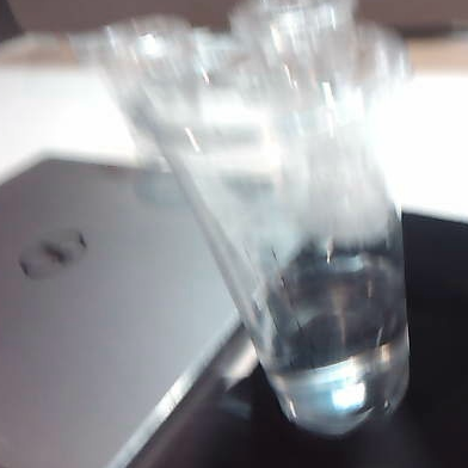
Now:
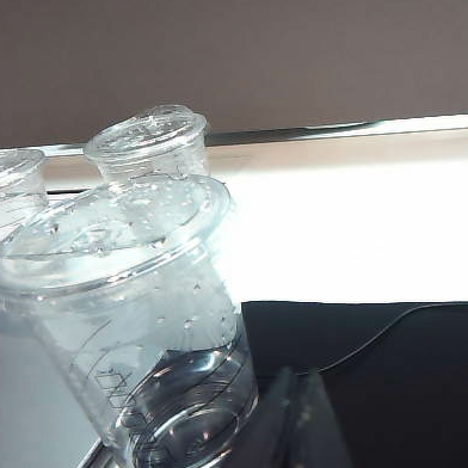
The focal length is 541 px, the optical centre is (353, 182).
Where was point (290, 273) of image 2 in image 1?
[432, 181]
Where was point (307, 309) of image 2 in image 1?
[452, 220]
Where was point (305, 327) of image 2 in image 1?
[449, 238]
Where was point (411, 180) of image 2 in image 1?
out of view
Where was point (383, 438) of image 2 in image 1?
out of view
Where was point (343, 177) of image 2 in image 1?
out of view
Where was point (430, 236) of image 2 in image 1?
out of view
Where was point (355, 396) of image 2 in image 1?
out of view
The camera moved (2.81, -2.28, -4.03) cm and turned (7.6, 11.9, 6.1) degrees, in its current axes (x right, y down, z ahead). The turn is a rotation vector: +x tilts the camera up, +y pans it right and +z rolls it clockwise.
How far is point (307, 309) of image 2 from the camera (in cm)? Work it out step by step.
Same point in image 1: (452, 220)
Lens distortion: small
Without the rotation = (452, 220) rotated by (-7.6, -11.9, -6.1) degrees = (347, 287)
Shift in x = 347 - 307 = 40 px
Pixels from centre = 347 - 353 = -6 px
Depth = (focal length * move right - pixels from centre * move ahead) / shift = (541 * 2.81 - (-6) * (-4.03)) / 40 = (1520.21 - 24.18) / 40 = 1496.03 / 40 = 37.4 cm
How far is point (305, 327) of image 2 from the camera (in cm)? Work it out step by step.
Same point in image 1: (449, 238)
Lens distortion: small
Without the rotation = (449, 238) rotated by (-7.6, -11.9, -6.1) degrees = (346, 306)
Shift in x = 346 - 305 = 41 px
Pixels from centre = 346 - 353 = -7 px
Depth = (focal length * move right - pixels from centre * move ahead) / shift = (541 * 2.81 - (-7) * (-4.03)) / 41 = (1520.21 - 28.21) / 41 = 1492 / 41 = 36.4 cm
